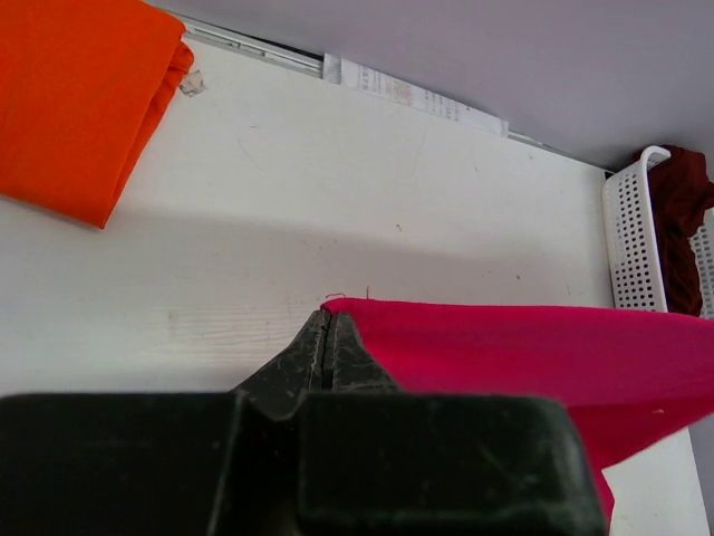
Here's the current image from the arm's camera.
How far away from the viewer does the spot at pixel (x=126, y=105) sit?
36 centimetres

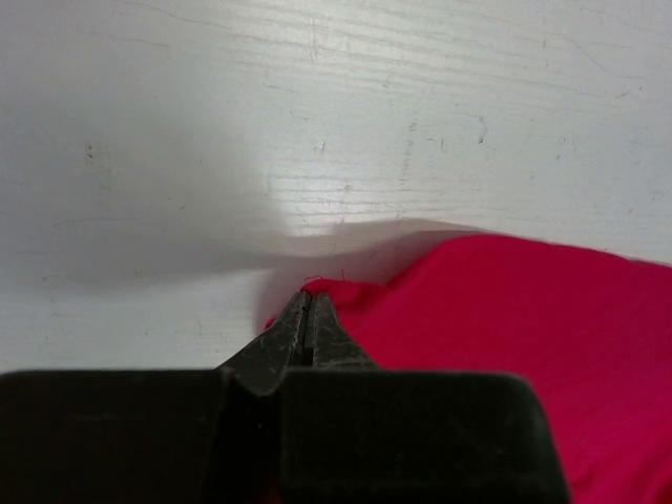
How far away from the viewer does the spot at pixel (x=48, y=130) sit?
12 centimetres

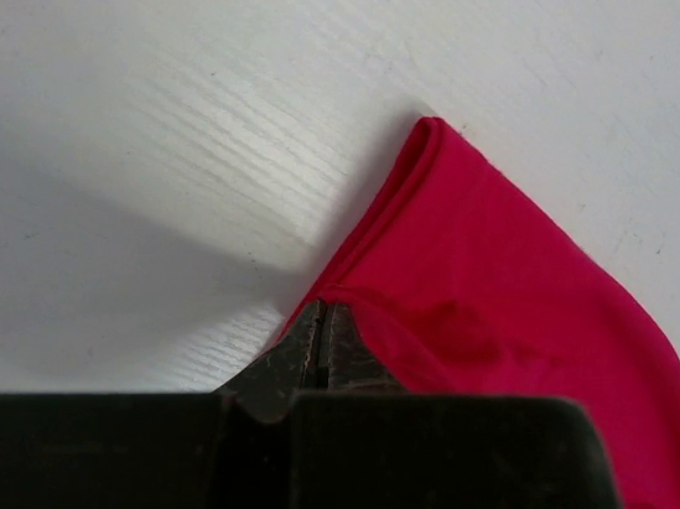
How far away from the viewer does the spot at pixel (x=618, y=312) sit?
23 centimetres

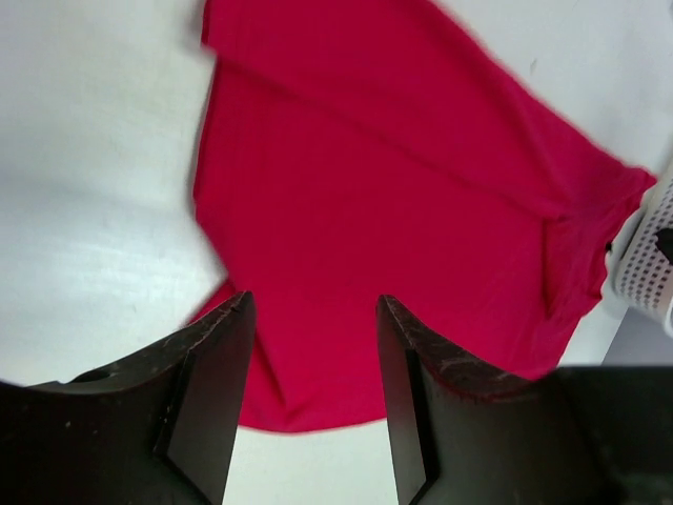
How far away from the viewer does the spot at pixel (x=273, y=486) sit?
35 centimetres

